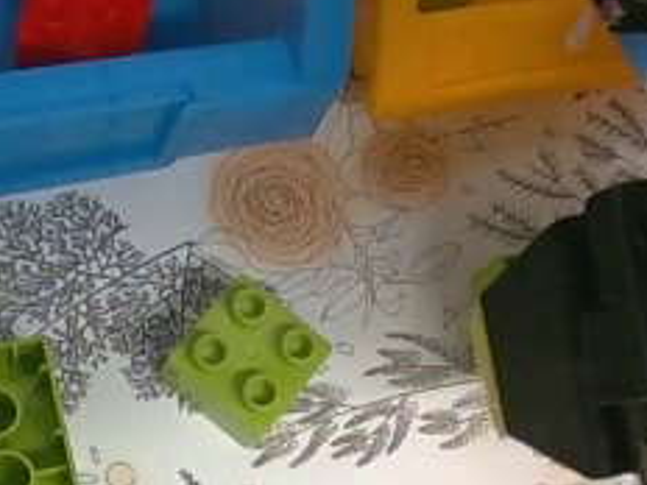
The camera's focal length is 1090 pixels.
Prompt: To move the view from the small green lego @ (249,358) over to the long green lego @ (6,475), should the frame pan left or right? Answer in JSON.
Response: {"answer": "left"}

Prompt: Discarding the one that sits lower in the picture, which of the long green lego @ (6,475) or the small green lego @ (249,358) is kept? Answer in JSON.
Response: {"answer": "the small green lego"}

Prompt: Would moving the long green lego @ (6,475) rightward in the camera view bring it horizontally closer to the small green lego @ (249,358)? Answer in JSON.
Response: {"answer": "yes"}

Prompt: In normalised coordinates running from -1 at the left edge to +1 at the right edge, is the blue bin @ (20,143)'s horizontal coordinate positive or negative? Answer in JSON.
Response: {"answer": "negative"}

